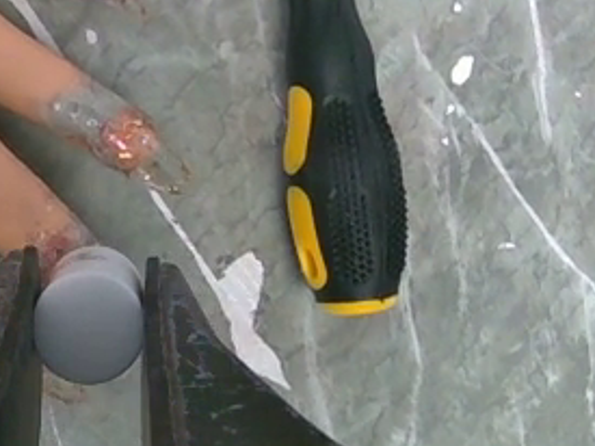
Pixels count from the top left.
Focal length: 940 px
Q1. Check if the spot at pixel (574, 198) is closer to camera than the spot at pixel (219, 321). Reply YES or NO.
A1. NO

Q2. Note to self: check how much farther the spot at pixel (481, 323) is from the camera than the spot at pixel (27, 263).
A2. approximately 0.116 m

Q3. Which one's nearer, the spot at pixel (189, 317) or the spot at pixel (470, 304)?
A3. the spot at pixel (189, 317)

